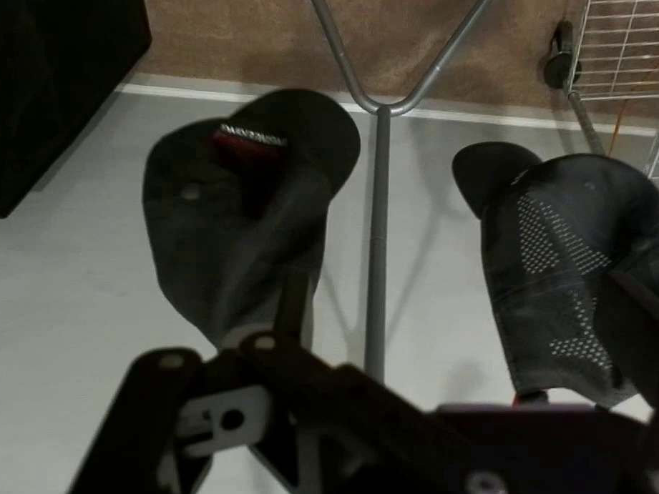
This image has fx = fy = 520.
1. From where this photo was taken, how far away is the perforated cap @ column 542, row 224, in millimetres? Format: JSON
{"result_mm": 390}
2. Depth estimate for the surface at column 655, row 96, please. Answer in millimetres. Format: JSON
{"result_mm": 1309}
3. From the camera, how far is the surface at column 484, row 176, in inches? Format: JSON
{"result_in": 18.1}
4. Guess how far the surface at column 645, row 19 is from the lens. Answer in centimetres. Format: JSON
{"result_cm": 121.2}
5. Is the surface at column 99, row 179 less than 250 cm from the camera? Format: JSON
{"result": true}
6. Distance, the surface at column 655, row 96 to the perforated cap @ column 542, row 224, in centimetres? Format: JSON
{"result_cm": 120.1}
